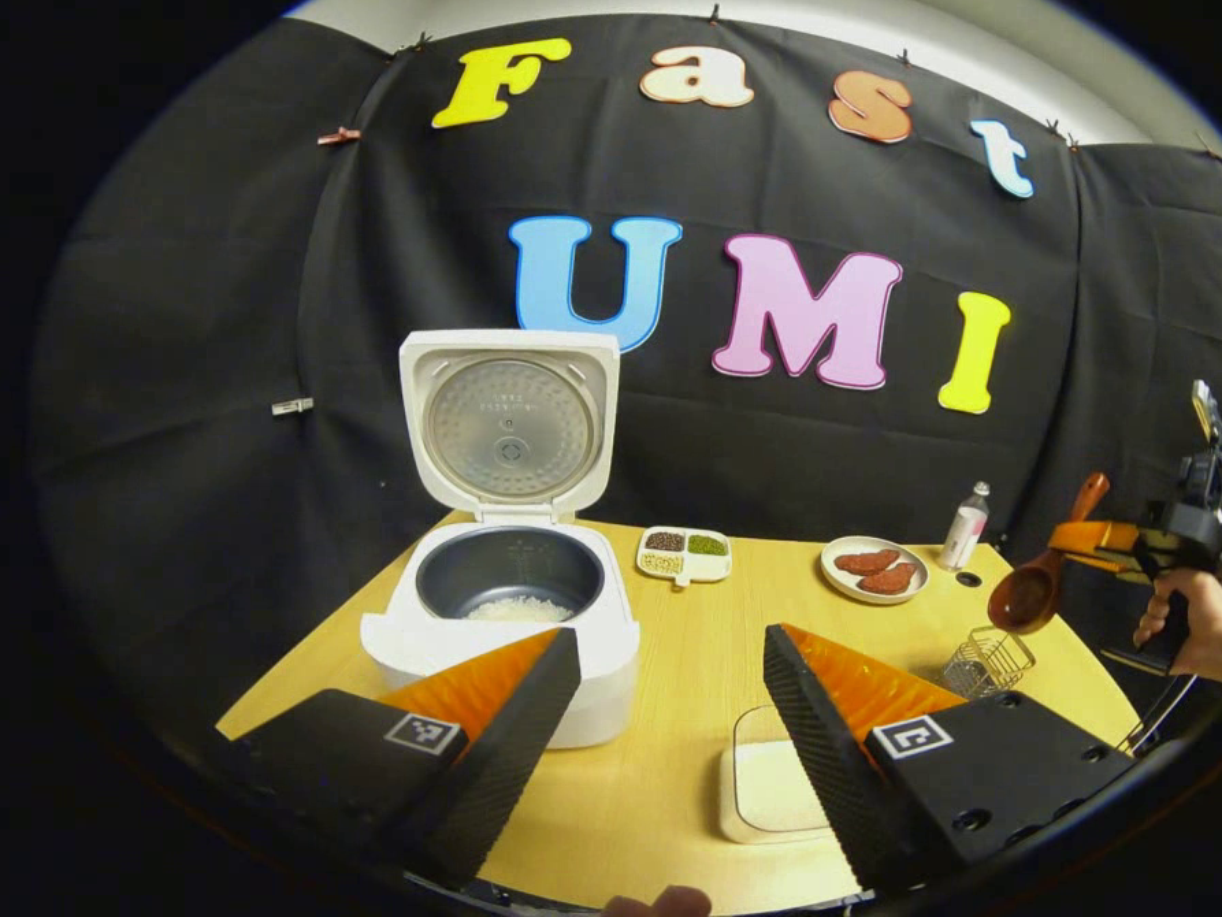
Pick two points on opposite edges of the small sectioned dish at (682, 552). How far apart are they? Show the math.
Actual size ~ 16.2 cm
Edge pixels: (636, 555), (732, 561)
Size in pixels = sqrt((732 - 636)**2 + (561 - 555)**2) = 96 px
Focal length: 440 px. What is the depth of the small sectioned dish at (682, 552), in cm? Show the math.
Depth = focal length * actual size / size in pixels = 440 * 16.2 / 96 = 74.2 cm
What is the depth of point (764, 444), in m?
0.83
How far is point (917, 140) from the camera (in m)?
0.62
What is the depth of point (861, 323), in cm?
76.2
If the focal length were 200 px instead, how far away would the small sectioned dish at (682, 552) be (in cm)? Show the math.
Depth = focal length * actual size / size in pixels = 200 * 16.2 / 96 = 33.8 cm
